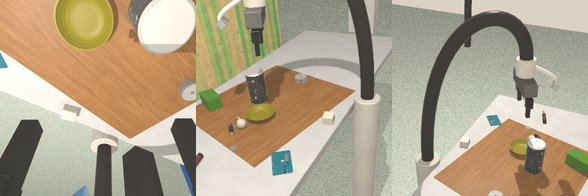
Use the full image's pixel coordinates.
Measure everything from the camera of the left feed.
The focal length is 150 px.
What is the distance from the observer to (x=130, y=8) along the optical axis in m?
0.24

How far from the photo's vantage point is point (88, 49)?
29.2cm

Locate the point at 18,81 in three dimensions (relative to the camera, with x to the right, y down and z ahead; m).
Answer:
(-0.189, -0.038, 0.376)

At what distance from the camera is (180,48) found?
298 millimetres

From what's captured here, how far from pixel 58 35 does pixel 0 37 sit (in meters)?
0.12

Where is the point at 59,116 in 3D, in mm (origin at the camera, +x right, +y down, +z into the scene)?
(-322, 155, 1316)

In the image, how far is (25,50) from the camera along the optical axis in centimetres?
32.5

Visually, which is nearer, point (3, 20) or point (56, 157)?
point (3, 20)

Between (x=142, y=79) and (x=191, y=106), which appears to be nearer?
(x=142, y=79)

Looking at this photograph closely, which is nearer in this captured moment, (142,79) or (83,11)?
(83,11)

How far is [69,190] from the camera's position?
89.09 inches

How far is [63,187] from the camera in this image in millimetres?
2201

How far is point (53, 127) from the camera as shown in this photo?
1.41 m

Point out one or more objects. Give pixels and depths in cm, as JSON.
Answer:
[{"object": "bowl", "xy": [84, 22], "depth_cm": 28.0}, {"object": "block", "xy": [69, 113], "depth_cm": 39.4}, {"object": "can", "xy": [163, 23], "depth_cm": 16.5}, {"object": "gear", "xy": [191, 89], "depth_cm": 33.3}]

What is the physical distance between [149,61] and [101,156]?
295 mm

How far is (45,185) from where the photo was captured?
7.171ft

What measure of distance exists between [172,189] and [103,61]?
2493 millimetres

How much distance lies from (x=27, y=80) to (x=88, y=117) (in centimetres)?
17.9
